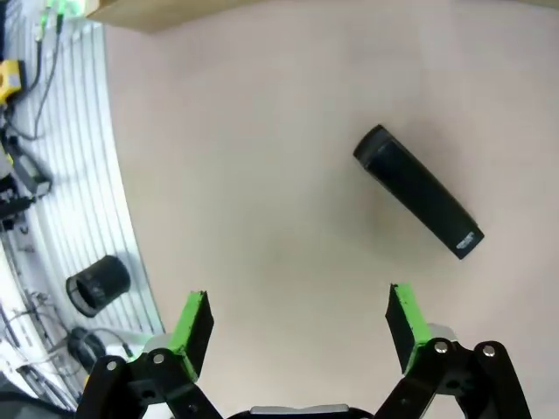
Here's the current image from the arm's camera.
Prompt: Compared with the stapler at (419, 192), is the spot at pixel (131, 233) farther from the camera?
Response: yep

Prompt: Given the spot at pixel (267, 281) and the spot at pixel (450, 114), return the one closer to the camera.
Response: It looks like the spot at pixel (450, 114) is nearer.

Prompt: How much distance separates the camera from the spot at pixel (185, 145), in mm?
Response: Roughly 284 mm.

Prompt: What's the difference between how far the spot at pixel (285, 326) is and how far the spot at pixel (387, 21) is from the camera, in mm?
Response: Something like 99 mm.

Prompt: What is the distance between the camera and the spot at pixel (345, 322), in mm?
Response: 292 mm, roughly.

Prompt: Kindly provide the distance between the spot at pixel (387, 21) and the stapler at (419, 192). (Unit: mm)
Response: Best guess: 138 mm.

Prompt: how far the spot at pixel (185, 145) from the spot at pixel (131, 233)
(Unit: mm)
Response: roughly 301 mm

